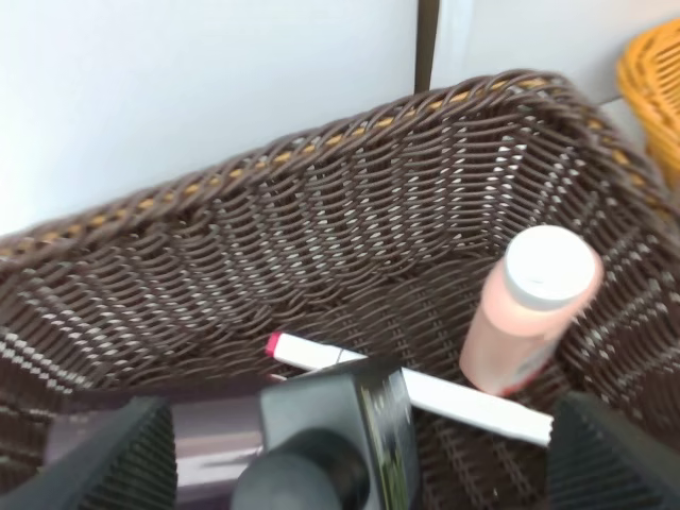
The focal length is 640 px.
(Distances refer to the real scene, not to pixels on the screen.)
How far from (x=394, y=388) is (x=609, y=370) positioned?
107mm

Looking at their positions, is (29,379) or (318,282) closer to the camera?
(29,379)

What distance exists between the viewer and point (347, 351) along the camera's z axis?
1.023 feet

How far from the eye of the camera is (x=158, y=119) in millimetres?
295

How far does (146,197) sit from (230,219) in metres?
0.037

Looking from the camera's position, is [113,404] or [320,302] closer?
[113,404]

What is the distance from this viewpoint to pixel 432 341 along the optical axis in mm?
331

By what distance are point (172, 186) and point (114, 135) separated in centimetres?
4.4

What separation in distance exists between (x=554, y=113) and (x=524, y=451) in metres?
0.153

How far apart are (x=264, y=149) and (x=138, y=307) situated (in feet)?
0.334

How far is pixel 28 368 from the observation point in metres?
0.293

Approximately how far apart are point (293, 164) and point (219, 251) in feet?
0.191

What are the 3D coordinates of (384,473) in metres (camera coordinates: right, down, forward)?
(0.014, 0.069, 0.204)

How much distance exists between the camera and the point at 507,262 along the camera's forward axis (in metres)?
0.231

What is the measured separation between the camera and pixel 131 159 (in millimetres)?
311

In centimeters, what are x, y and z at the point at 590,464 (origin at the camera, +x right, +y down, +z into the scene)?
(3.7, 3.1, 9.6)

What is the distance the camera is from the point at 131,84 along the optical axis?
10.77 inches

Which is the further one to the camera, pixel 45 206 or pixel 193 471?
pixel 45 206

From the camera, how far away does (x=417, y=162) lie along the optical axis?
0.984 feet

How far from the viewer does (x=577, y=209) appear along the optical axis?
295mm

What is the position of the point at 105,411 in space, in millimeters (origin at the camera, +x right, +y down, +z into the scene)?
(-97, 66, 271)
